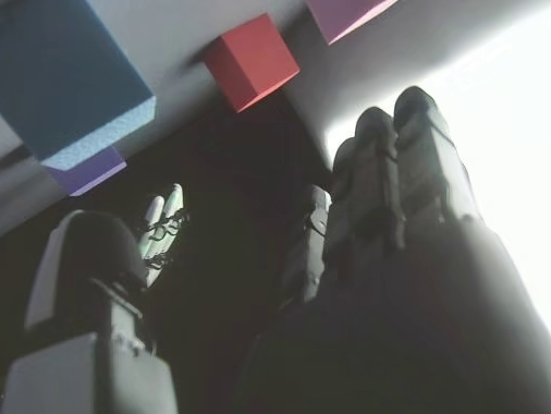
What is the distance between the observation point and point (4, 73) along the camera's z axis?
5.73 inches

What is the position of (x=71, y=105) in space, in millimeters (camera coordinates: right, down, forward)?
(-76, -38, 149)

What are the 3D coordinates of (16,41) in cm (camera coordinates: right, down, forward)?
(-9.2, -5.9, 14.6)

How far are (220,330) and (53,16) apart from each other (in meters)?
0.767

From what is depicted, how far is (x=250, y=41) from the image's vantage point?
1.196ft

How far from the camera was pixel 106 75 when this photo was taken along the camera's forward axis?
151 mm

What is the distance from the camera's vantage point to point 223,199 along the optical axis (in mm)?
832

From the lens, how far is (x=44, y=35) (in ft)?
0.484

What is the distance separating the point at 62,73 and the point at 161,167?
0.725 metres

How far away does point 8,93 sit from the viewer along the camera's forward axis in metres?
0.146

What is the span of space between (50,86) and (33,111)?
0.011 m

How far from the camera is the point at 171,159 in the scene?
2.786 feet

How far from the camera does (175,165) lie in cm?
84.8

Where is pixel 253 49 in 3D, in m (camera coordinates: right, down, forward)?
(-0.020, -0.151, 0.366)

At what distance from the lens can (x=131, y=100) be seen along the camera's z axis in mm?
153
